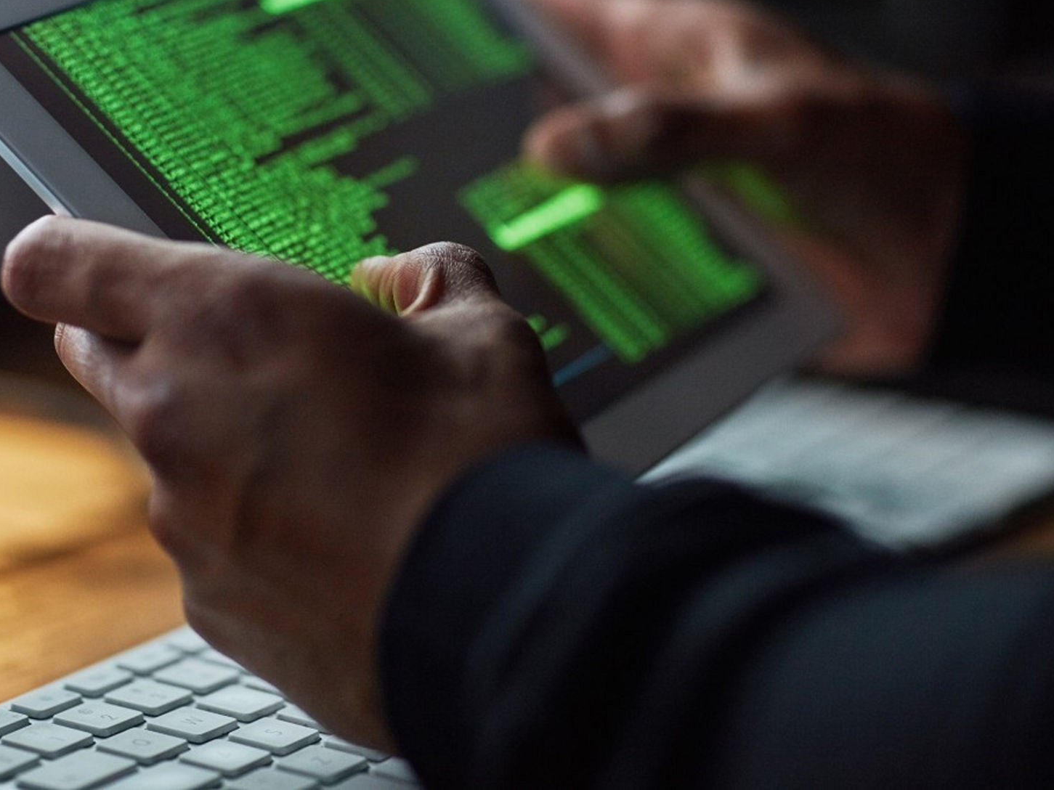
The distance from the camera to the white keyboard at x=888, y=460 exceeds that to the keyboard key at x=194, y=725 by 22 cm.
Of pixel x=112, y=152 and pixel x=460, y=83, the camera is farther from pixel x=460, y=83.
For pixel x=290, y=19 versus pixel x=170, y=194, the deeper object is pixel x=290, y=19.
